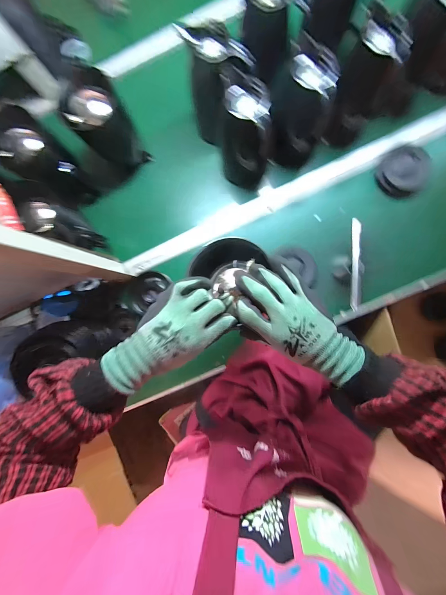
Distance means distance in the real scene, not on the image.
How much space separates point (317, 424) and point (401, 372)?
339 mm

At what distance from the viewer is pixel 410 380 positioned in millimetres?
242

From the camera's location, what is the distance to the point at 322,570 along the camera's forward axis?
0.577 ft

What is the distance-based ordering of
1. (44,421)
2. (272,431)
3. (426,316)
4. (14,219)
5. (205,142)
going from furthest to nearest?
1. (426,316)
2. (205,142)
3. (272,431)
4. (14,219)
5. (44,421)

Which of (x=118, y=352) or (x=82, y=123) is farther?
(x=82, y=123)

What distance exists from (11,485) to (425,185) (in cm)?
87.7

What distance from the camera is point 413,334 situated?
2.872ft

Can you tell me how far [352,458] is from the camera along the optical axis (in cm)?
47.9

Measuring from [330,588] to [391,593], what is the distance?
60 millimetres

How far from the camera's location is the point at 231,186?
61.5cm

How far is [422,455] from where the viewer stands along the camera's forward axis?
26.0 cm

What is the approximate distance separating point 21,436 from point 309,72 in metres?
0.722

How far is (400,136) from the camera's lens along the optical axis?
1.931 feet

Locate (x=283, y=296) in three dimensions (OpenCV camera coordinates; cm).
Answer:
(7.3, -0.1, 27.5)

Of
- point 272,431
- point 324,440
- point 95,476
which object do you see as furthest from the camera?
point 95,476

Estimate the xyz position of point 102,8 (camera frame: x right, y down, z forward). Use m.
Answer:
(-0.325, -0.779, 0.616)

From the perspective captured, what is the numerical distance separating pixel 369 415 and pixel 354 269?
0.357 meters

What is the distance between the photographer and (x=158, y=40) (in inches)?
24.16

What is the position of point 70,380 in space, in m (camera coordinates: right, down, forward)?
(-0.184, 0.100, 0.275)

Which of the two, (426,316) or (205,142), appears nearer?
(205,142)

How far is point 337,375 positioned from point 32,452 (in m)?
0.365

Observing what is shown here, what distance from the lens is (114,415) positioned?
11.76 inches

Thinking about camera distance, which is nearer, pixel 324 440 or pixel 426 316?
pixel 324 440
